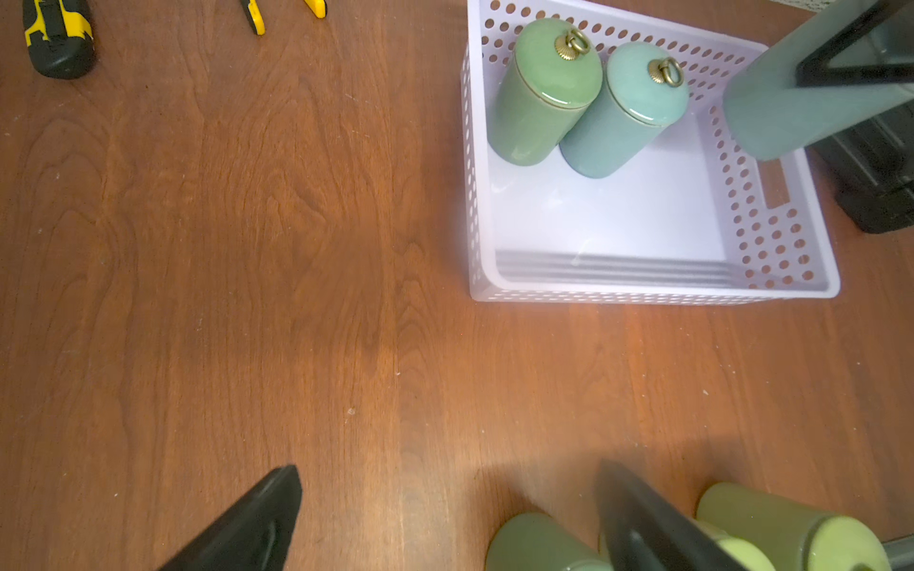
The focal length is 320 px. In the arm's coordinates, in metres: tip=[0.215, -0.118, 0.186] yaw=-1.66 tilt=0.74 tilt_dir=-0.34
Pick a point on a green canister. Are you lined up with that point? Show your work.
Green canister: at (553, 78)
Spot straight below the gripper: (403, 411)
Gap right in the image ~ 0.104 m
Gap up in the image ~ 0.243 m
Image right, in the arm's axes = (cos(yaw), sin(yaw)) = (cos(-1.66), sin(-1.66)) = (-0.089, -0.996)
Image up, in the arm's axes = (-sin(yaw), cos(yaw)) = (0.996, -0.089)
Move = gap right * image right + gap up * image up = 0.104 * (-0.089, -0.996) + 0.243 * (0.996, -0.089) = (0.233, -0.125) m
New position = tip + move = (0.215, -0.118) + (0.233, -0.125) = (0.448, -0.243) m
Length of the move = sqrt(0.233**2 + (-0.125)**2) = 0.264 m
Lined up (within 0.02 m)? 0.264 >= 0.02, so no
